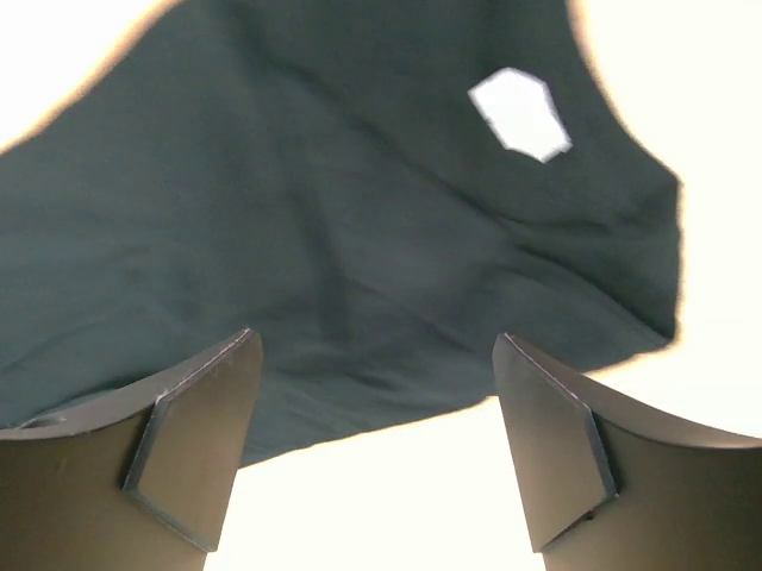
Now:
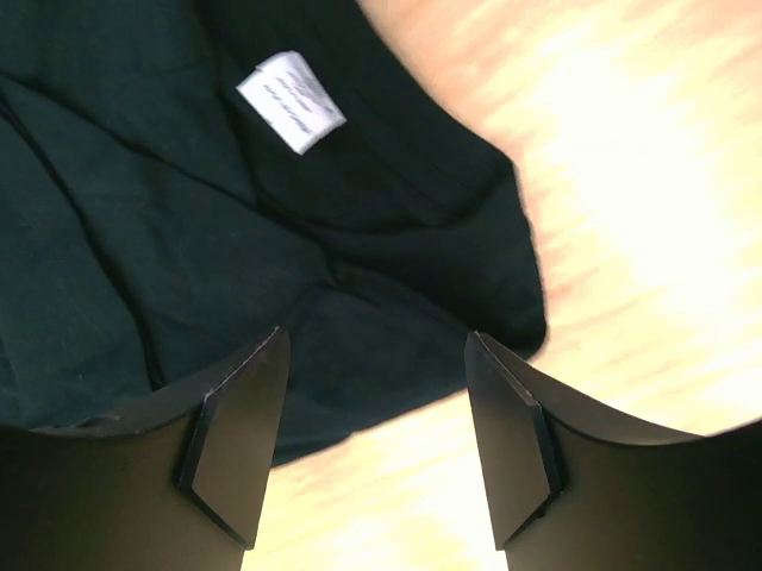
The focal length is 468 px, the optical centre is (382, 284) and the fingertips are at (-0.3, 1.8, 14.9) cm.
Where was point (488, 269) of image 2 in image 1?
[641, 267]
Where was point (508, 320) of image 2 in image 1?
[650, 312]
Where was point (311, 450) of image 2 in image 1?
[451, 408]
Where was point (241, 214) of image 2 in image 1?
[443, 198]
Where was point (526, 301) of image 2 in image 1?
[664, 299]
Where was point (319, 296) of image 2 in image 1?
[492, 274]
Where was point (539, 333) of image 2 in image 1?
[670, 327]
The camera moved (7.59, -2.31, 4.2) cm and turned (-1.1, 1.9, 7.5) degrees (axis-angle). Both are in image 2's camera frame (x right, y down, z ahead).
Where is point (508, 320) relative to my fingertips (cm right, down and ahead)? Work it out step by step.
Same point in image 1: (650, 312)
Lens distortion: small
Corrected for the turn = (650, 312) rotated by (1.1, -1.9, -7.5) degrees = (630, 269)
Shift in x = 630 - 508 = 122 px
Pixels from centre = 630 - 382 = 248 px
Depth = (focal length * move right - pixels from centre * move ahead) / shift = (468 * 7.59 - 248 * 4.2) / 122 = (3552.12 - 1041.6) / 122 = 2510.52 / 122 = 20.6 cm
Right of the camera = (x - centre x) * depth / focal length = (508 - 382) * 20.6 / 468 = 5.5 cm
Down from the camera = (y - centre y) * depth / focal length = (320 - 284) * 20.6 / 468 = 1.6 cm
From the fingertips = (right, down, depth) - fingertips = (5.5, 1.6, 20.6) - (-0.3, 1.8, 14.9) = (5.8, -0.2, 5.7) cm
Between the fingers? no
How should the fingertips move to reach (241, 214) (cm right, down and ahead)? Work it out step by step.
Same point in image 1: (443, 198)
Lens distortion: small
Corrected for the turn = (443, 198) rotated by (1.1, -1.9, -7.5) degrees = (415, 183)
Shift in x = 415 - 241 = 174 px
Pixels from centre = 415 - 382 = 33 px
Depth = (focal length * move right - pixels from centre * move ahead) / shift = (468 * 7.59 - 33 * 4.2) / 174 = (3552.12 - 138.6) / 174 = 3413.52 / 174 = 19.6 cm
Right of the camera = (x - centre x) * depth / focal length = (241 - 382) * 19.6 / 468 = -5.9 cm
Down from the camera = (y - centre y) * depth / focal length = (214 - 284) * 19.6 / 468 = -2.9 cm
From the fingertips = (right, down, depth) - fingertips = (-5.9, -2.9, 19.6) - (-0.3, 1.8, 14.9) = (-5.6, -4.7, 4.7) cm
Between the fingers? no
